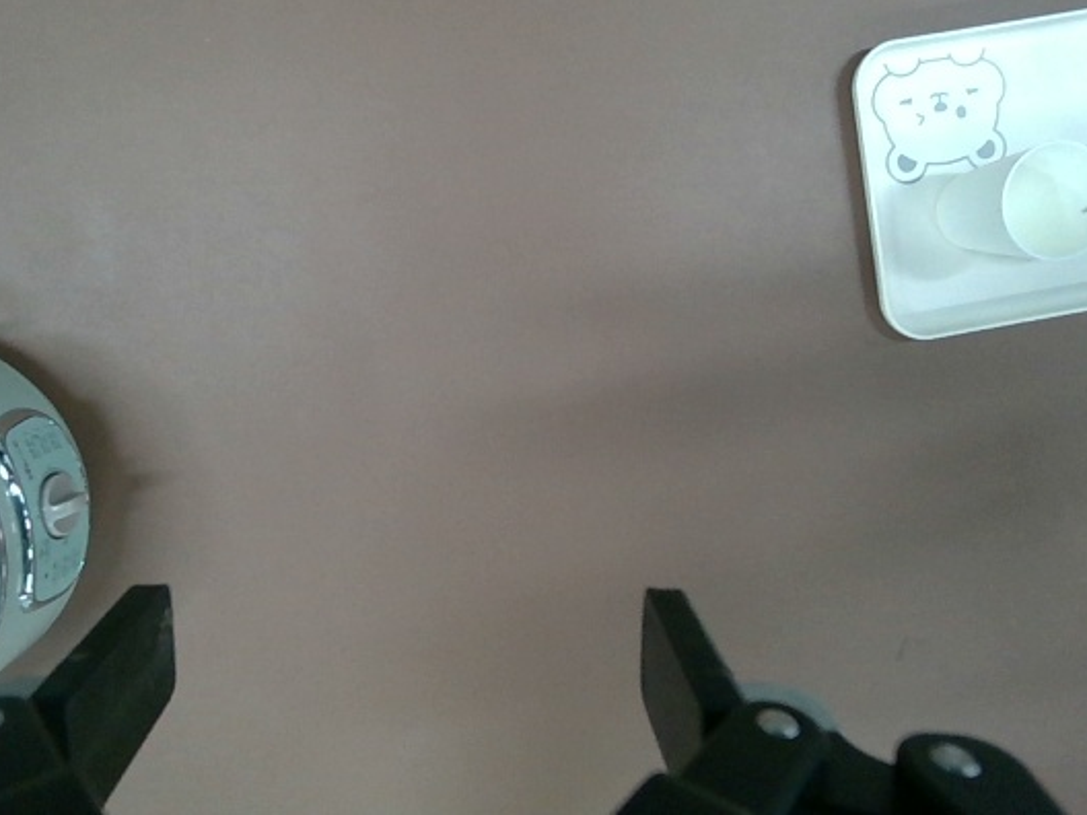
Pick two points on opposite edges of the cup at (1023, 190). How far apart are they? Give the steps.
Physical size ~ 6.6 cm
Opposite edges: (1023, 153), (1023, 256)
Apparent size = 256 - 153 = 103 px
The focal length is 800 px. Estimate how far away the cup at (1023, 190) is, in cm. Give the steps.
Distance from the camera = focal length * physical size / apparent size = 800 * 6.6 / 103 = 51.3 cm
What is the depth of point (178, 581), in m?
0.584
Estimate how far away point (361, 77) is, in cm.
56.8
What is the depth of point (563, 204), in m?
0.580
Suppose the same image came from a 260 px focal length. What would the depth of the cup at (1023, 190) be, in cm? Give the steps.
Distance from the camera = focal length * physical size / apparent size = 260 * 6.6 / 103 = 16.7 cm
